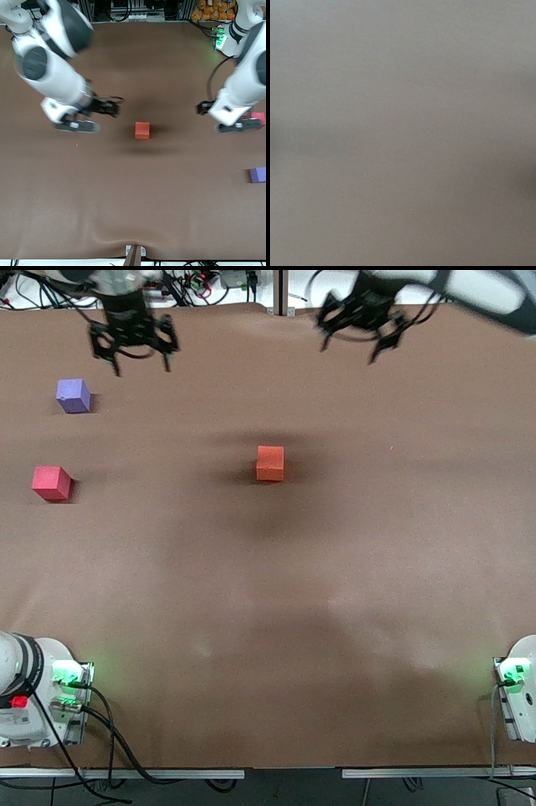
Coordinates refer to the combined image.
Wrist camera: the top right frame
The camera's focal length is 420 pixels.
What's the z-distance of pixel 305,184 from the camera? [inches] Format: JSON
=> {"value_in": 18.8}
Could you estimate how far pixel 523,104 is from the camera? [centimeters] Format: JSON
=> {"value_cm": 42.0}
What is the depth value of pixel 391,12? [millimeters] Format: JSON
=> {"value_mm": 414}
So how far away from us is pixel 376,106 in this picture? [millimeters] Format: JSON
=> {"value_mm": 441}
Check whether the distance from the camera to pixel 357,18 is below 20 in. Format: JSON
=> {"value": true}
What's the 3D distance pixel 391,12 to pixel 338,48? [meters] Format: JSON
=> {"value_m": 0.064}
